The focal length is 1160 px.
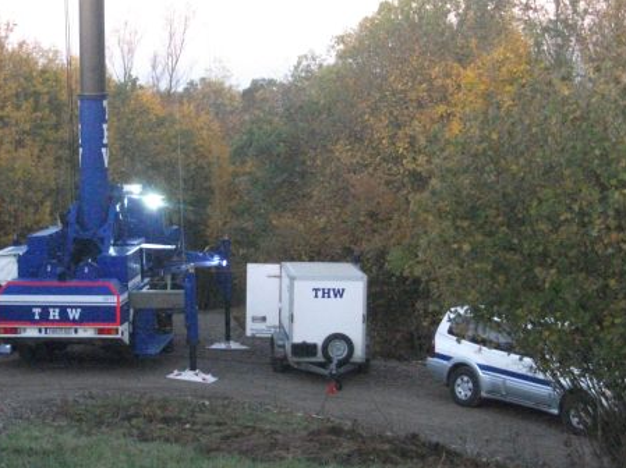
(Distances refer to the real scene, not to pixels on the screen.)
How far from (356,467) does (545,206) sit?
122 inches

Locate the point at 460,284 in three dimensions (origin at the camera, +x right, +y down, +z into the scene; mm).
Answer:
(1485, 512, 11629)

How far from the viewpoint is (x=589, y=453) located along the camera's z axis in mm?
14799

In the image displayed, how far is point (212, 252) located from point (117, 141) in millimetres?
14315

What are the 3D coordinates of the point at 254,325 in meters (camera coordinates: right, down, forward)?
(-1.16, 1.80, 22.78)

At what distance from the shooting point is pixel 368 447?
12536 mm

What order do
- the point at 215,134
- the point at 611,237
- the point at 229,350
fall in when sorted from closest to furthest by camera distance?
the point at 611,237 → the point at 229,350 → the point at 215,134

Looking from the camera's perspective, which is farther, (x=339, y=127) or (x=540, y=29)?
(x=339, y=127)

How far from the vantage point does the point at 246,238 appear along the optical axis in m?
36.6

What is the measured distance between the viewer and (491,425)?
17.7m

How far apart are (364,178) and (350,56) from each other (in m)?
7.73

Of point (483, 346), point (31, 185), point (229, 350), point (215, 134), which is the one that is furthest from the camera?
point (215, 134)

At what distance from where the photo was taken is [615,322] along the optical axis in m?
10.3

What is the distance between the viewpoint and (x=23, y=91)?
36418mm

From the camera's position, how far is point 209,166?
4342 cm

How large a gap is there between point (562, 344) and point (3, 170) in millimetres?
23243

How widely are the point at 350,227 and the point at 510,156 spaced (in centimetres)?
1632

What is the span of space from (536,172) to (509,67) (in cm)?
1034

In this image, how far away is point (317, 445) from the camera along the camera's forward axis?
1255 centimetres

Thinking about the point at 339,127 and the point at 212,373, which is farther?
the point at 339,127

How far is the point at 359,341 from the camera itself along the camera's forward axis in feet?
68.3

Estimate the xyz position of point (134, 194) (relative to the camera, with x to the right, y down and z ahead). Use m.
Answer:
(-3.49, -0.78, 22.59)

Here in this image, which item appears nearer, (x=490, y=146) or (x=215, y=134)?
(x=490, y=146)
